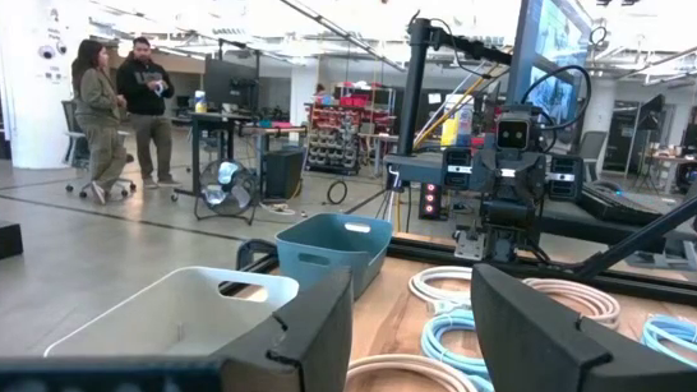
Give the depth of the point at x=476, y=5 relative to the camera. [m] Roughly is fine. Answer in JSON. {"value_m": 5.0}
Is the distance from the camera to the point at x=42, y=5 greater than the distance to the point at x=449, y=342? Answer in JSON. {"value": true}
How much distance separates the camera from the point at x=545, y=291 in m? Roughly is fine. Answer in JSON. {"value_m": 0.6}
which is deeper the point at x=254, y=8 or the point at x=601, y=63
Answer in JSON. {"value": "point at x=254, y=8"}
